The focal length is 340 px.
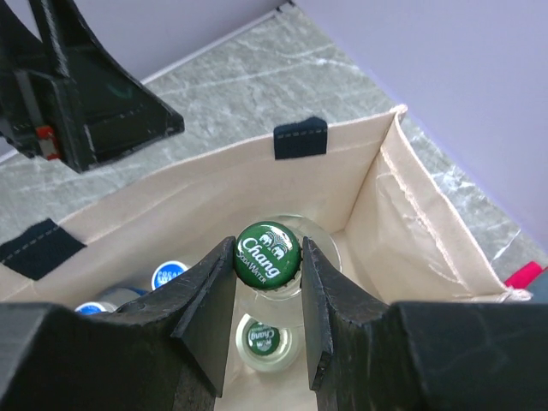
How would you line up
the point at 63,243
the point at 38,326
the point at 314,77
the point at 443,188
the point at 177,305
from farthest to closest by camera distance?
the point at 314,77, the point at 443,188, the point at 63,243, the point at 177,305, the point at 38,326

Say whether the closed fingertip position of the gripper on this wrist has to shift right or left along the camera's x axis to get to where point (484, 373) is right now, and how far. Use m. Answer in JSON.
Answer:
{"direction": "right", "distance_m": 0.024}

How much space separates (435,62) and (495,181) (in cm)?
18.3

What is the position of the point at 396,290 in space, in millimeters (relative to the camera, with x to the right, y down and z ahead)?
(116, 87, 337)

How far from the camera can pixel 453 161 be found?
0.501 m

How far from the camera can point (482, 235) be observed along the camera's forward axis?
1.510 feet

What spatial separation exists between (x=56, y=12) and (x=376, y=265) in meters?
0.320

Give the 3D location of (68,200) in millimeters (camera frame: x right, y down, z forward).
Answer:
(-320, -5, 502)

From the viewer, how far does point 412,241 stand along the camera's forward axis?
0.819ft

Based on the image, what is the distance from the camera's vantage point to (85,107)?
0.183 meters

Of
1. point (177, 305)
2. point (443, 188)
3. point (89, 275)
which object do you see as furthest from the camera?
point (443, 188)

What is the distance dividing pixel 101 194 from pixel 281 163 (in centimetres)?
36.2

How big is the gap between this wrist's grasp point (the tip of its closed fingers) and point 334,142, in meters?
0.123

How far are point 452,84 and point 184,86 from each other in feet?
1.354

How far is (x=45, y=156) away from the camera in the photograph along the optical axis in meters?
0.193

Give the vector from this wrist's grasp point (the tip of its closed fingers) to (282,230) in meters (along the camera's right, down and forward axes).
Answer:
(0.006, -0.008, -0.014)

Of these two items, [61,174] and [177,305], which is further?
[61,174]

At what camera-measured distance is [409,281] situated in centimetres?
28.7

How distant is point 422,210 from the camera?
0.228 metres

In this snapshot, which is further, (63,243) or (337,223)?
(337,223)

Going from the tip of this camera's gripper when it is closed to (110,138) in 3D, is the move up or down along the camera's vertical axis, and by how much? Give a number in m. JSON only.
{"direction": "up", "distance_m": 0.058}

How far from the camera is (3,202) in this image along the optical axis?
0.504 metres

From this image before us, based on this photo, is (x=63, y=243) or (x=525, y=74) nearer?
(x=63, y=243)

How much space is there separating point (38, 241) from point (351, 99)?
47.2 cm

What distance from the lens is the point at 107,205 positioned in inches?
8.78

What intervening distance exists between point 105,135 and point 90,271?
110mm

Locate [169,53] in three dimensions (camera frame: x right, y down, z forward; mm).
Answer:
(-200, -269, 599)
